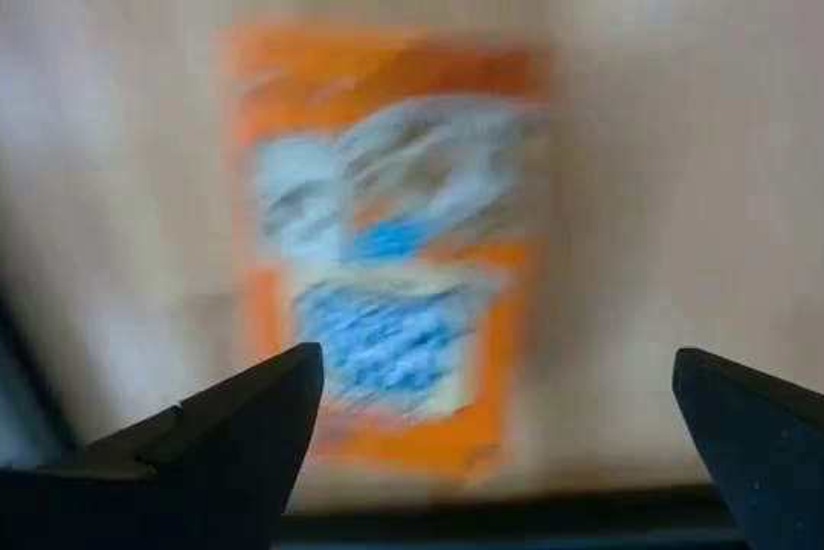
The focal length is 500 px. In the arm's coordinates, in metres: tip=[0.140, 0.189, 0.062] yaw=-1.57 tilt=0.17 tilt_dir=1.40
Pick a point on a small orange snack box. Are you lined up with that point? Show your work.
Small orange snack box: at (388, 119)
Where the gripper would land: (509, 323)
Gap right in the picture ≈ -0.029 m
Gap up in the picture ≈ 0.052 m
Picture right, in the arm's axes = (cos(yaw), sin(yaw)) = (cos(-1.57), sin(-1.57)) = (0.001, -1.000)
Picture up, in the arm's axes = (-sin(yaw), cos(yaw)) = (1.000, 0.001)
Move = gap right · picture right + gap up · picture up = -0.029 · (0.001, -1.000) + 0.052 · (1.000, 0.001) = (0.052, 0.029) m
Target = tip + move = (0.140, 0.189) + (0.052, 0.029) = (0.192, 0.218) m
Length of the move = √(0.052² + 0.029²) = 0.060 m
Lined up (within 0.02 m)? 0.060 ≥ 0.02, so no
